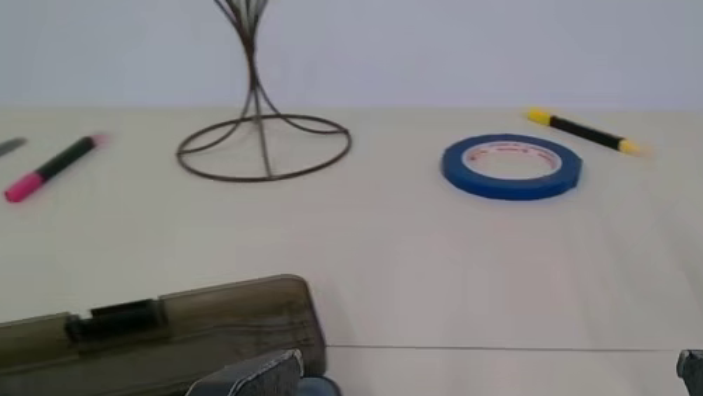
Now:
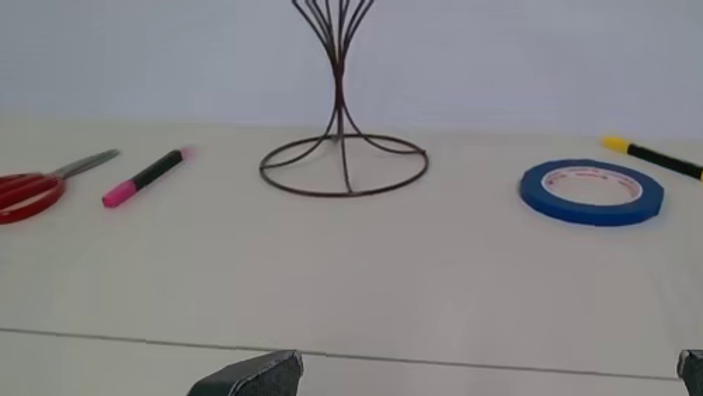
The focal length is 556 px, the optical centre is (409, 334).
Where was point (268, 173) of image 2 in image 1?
[186, 159]
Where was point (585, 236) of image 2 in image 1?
[506, 211]
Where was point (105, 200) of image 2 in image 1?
[8, 194]
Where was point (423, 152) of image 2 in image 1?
[345, 131]
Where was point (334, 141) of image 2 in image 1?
[254, 122]
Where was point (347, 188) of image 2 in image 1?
[267, 172]
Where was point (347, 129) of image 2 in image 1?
[265, 110]
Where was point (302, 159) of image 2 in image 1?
[220, 143]
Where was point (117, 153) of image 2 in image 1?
[23, 142]
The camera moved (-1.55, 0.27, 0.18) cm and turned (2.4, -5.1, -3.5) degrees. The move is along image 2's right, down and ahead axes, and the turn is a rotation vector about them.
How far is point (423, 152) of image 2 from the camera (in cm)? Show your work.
Match in image 1: (345, 131)
Lens distortion: small
With the camera's turn undone = (345, 131) rotated by (-2.4, 5.1, 3.5) degrees = (407, 156)
Shift in x = 407 - 423 = -16 px
Pixels from centre = 407 - 409 = -2 px
Depth = (focal length × move right - pixels from centre × move ahead) / shift = (556 × (-1.55) - (-2) × 0.18) / (-16) = (-861.8 - (-0.36)) / (-16) = -861.44 / (-16) = 53.8 cm
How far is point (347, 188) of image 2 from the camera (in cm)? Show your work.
Match in image 1: (267, 172)
Lens distortion: small
With the camera's turn undone = (267, 172) rotated by (-2.4, 5.1, 3.5) degrees = (329, 193)
Shift in x = 329 - 347 = -18 px
Pixels from centre = 329 - 409 = -80 px
Depth = (focal length × move right - pixels from centre × move ahead) / shift = (556 × (-1.55) - (-80) × 0.18) / (-18) = (-861.8 - (-14.4)) / (-18) = -847.4 / (-18) = 47.1 cm
